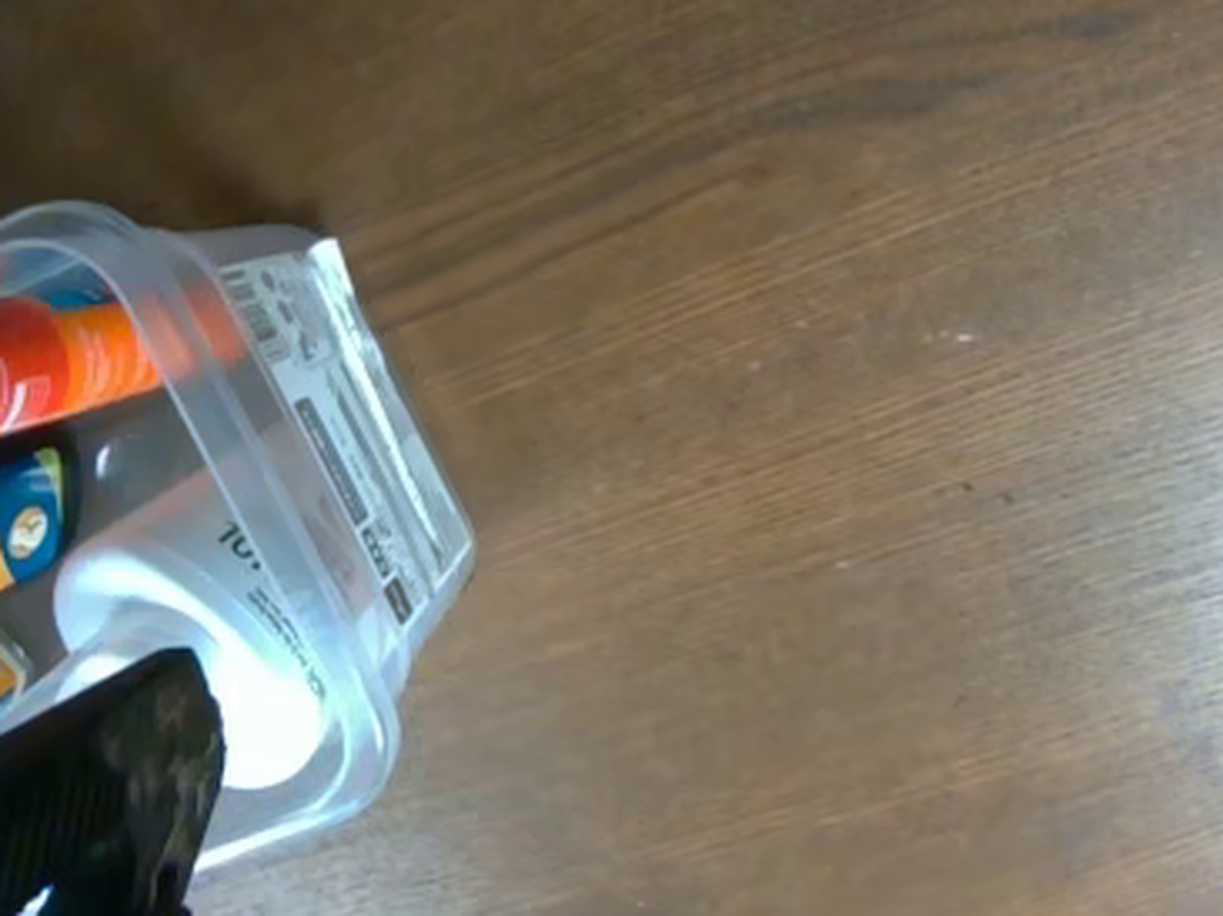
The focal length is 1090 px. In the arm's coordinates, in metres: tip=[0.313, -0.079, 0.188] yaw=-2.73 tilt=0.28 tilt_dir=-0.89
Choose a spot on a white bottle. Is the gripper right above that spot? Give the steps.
White bottle: at (162, 583)
Spot straight below the gripper: (796, 330)
Error right in the image ≈ -0.119 m
Error up in the image ≈ -0.035 m
Image right, in the arm's axes = (cos(yaw), sin(yaw)) = (cos(-2.73), sin(-2.73)) = (-0.916, -0.400)
Image up, in the arm's axes = (-sin(yaw), cos(yaw)) = (0.400, -0.916)
Move = error right × image right + error up × image up = -0.119 × (-0.916, -0.400) + (-0.035) × (0.400, -0.916) = (0.095, 0.080) m
New position = tip + move = (0.313, -0.079) + (0.095, 0.080) = (0.408, 0.001) m
Length of the move = √(0.095² + 0.080²) = 0.124 m
Lined up (within 0.02 m)? 0.124 ≥ 0.02, so no
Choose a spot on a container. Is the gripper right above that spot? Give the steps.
Container: at (282, 419)
Spot straight below the gripper: (796, 330)
Error right in the image ≈ -0.104 m
Error up in the image ≈ -0.007 m
Image right, in the arm's axes = (cos(yaw), sin(yaw)) = (cos(-2.73), sin(-2.73)) = (-0.916, -0.400)
Image up, in the arm's axes = (-sin(yaw), cos(yaw)) = (0.400, -0.916)
Move = error right × image right + error up × image up = -0.104 × (-0.916, -0.400) + (-0.007) × (0.400, -0.916) = (0.092, 0.048) m
New position = tip + move = (0.313, -0.079) + (0.092, 0.048) = (0.405, -0.031) m
Length of the move = √(0.092² + 0.048²) = 0.104 m
Lined up (within 0.02 m)? 0.104 ≥ 0.02, so no
